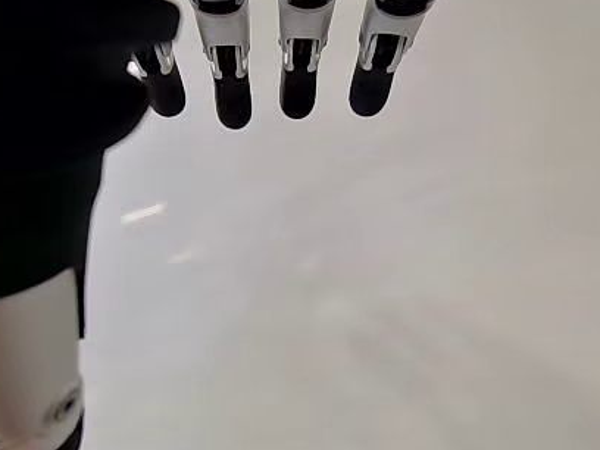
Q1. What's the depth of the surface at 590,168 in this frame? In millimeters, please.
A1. 302 millimeters

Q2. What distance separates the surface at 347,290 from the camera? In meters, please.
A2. 0.267 meters

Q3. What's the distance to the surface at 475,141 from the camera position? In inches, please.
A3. 11.9 inches

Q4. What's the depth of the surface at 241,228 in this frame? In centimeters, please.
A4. 27.4 centimeters

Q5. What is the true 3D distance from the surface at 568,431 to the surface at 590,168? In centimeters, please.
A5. 15.5 centimeters

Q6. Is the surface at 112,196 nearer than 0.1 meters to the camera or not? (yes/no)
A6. no

